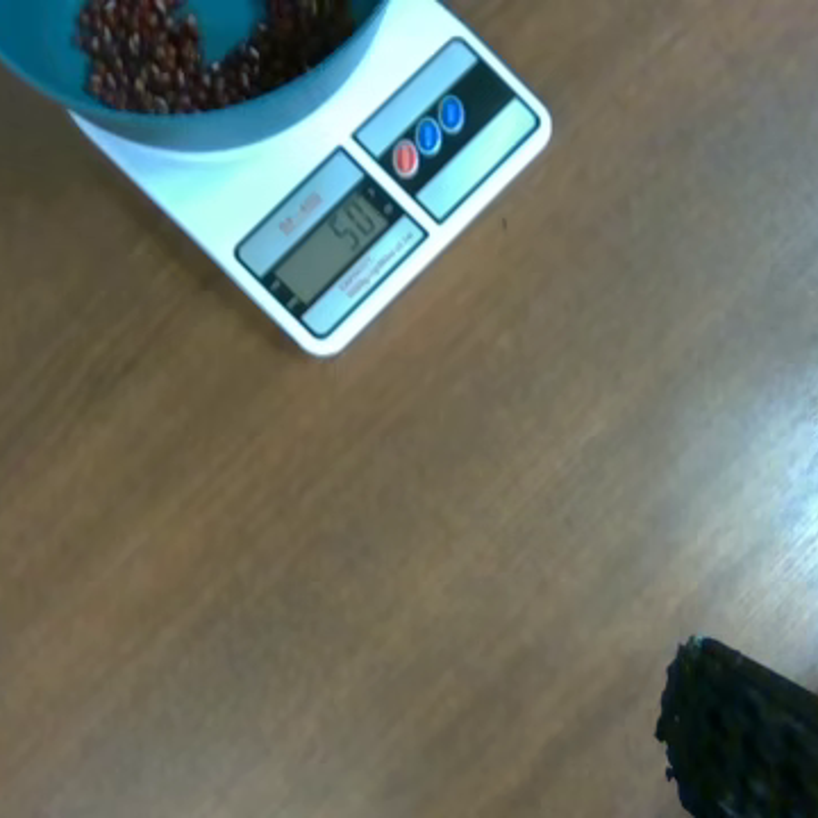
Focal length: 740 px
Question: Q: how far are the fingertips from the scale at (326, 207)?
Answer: approximately 25.8 cm

